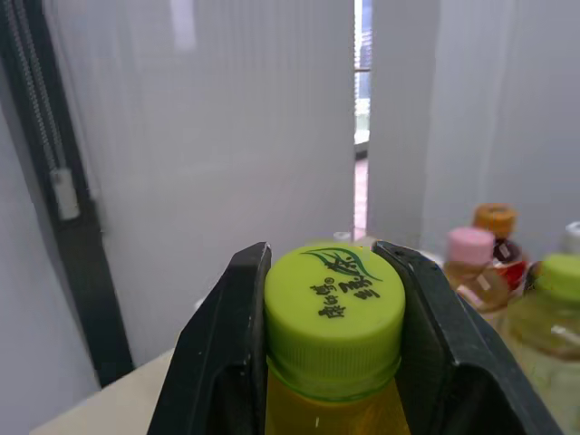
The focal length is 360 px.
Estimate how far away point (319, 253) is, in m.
0.088
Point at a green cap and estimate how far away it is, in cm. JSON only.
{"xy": [335, 296], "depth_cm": 7.4}
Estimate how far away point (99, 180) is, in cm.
60.1
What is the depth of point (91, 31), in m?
0.538
